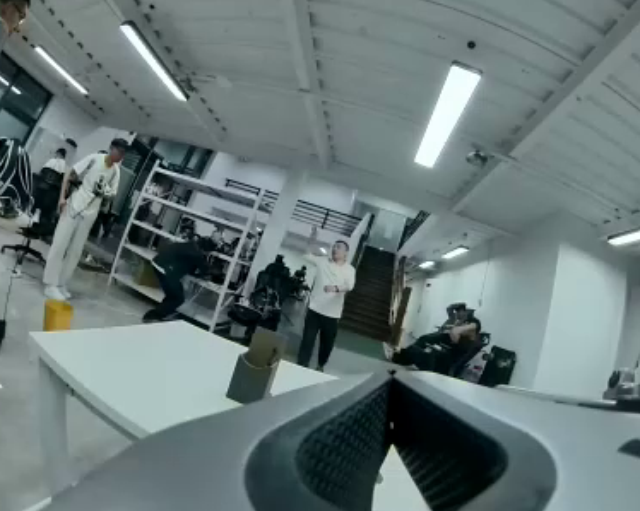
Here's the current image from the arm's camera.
When the spot at <409, 152> and the spot at <503, 269> are compared by distance to the camera, the closer is the spot at <409, 152>.
The estimated depth of the spot at <594, 183> from the camera is 170 centimetres.
The spot at <290, 286> sits 345 centimetres from the camera.
Seen from the camera, the spot at <570, 258> lies at a depth of 223 centimetres.
